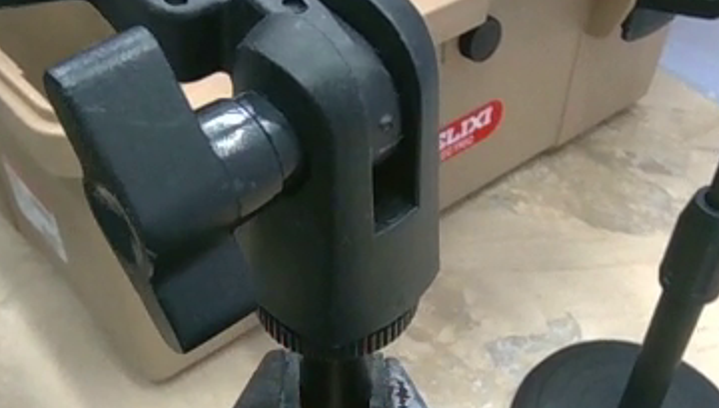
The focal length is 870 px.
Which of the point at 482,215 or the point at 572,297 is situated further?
the point at 482,215

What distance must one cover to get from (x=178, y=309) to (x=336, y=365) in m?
0.027

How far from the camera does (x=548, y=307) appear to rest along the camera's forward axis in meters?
0.475

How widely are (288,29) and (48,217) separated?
35.3cm

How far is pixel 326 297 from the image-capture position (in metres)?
0.097

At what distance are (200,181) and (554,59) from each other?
17.51 inches

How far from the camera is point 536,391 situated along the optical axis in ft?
1.358

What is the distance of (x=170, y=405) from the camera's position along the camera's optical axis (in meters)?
0.418

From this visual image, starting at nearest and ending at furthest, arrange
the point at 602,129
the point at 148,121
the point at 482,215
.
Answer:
1. the point at 148,121
2. the point at 482,215
3. the point at 602,129

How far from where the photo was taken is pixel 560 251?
1.672 feet

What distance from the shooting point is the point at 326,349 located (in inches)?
4.07

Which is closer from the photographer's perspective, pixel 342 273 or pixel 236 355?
pixel 342 273

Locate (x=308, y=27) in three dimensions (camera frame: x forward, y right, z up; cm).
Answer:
(8.9, -0.5, 1.8)

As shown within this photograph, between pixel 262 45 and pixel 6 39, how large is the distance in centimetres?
45.1

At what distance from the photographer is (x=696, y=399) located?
16.01 inches

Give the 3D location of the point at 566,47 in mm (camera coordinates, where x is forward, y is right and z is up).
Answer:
(503, 117, 88)

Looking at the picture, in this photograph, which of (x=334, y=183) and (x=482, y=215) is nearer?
(x=334, y=183)

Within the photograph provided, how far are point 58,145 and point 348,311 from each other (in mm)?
226

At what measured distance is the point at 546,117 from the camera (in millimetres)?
538

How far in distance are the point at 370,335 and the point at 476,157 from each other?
1.351 feet

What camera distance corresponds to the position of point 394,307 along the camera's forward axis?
0.336 feet

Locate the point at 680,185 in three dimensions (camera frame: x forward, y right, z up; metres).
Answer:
(0.559, 0.205, 0.011)

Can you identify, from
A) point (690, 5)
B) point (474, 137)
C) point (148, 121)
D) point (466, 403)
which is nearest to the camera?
point (148, 121)
